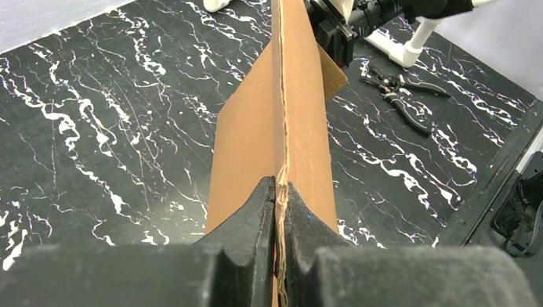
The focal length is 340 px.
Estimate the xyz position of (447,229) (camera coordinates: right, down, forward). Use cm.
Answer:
(26.3, 11.4, 49.6)

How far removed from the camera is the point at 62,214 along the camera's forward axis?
1.470 feet

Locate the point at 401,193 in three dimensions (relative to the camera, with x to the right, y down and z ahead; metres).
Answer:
(0.202, 0.061, 0.518)

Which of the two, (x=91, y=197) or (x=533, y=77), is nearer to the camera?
(x=91, y=197)

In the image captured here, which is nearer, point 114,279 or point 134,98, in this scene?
point 114,279

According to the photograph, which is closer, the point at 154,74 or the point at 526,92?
the point at 154,74

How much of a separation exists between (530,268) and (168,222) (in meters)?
0.516

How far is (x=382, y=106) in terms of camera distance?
0.606 metres

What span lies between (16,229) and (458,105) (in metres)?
0.730

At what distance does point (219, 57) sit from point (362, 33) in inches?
11.42

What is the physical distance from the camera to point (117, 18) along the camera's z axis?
64.9 cm

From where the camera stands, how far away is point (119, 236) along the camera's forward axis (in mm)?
442

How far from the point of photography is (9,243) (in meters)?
0.423

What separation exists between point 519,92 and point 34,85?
898 millimetres

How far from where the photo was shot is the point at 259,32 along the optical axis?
0.671 m

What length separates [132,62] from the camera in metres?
0.595

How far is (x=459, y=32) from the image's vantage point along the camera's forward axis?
726mm
